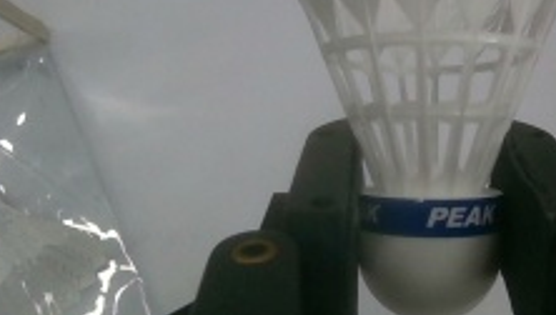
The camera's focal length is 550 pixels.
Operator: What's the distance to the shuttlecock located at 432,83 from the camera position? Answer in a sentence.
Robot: The distance from the camera to the shuttlecock located at 432,83 is 77 mm.
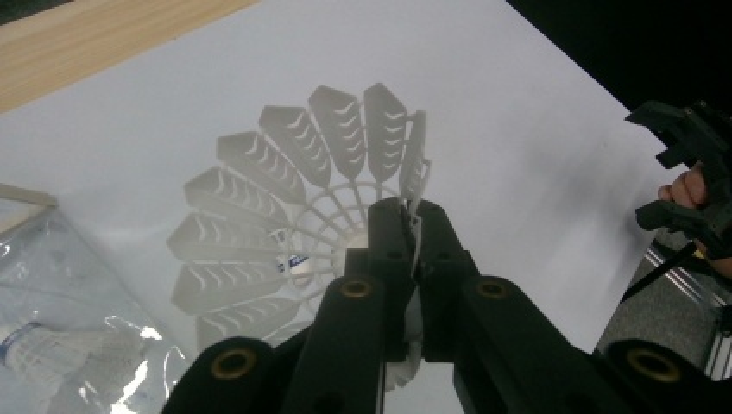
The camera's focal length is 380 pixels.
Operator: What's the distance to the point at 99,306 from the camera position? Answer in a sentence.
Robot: The distance from the camera to the point at 99,306 is 268 mm.
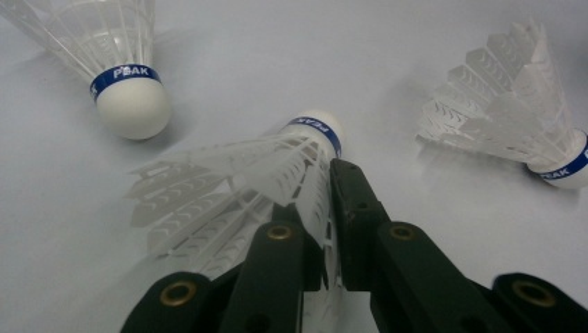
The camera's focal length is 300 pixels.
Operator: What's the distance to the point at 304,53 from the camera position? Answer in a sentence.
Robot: The distance from the camera to the point at 304,53 is 180 mm.
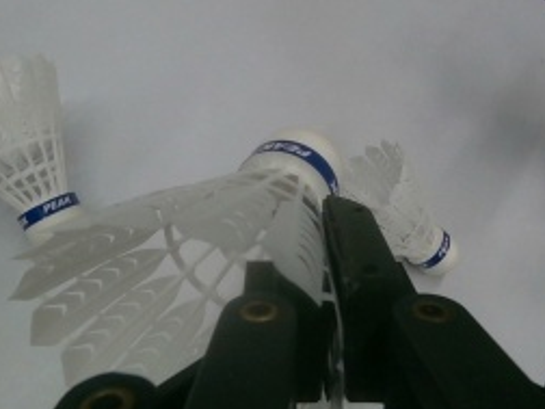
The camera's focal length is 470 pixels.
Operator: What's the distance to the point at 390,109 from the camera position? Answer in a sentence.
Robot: The distance from the camera to the point at 390,109 is 326 mm.
